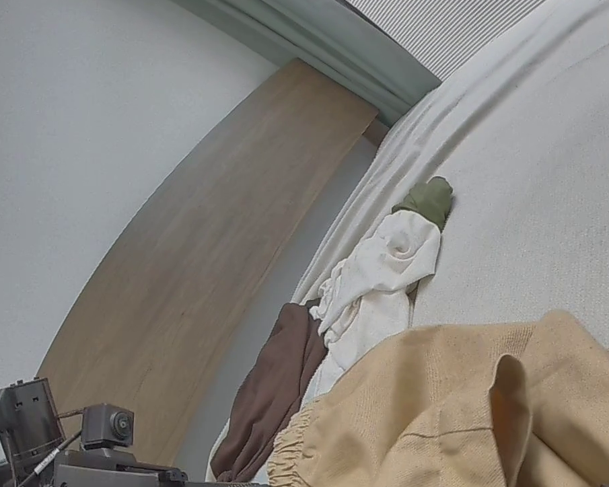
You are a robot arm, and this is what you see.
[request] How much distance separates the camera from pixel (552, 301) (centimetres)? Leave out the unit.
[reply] 16.4
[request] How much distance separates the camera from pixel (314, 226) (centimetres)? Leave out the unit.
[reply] 113.4
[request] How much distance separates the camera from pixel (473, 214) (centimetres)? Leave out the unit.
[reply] 32.1
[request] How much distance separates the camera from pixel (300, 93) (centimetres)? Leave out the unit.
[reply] 127.5
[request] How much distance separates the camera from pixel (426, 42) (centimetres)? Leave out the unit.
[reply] 113.1
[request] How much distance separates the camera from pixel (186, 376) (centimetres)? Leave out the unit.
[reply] 83.8
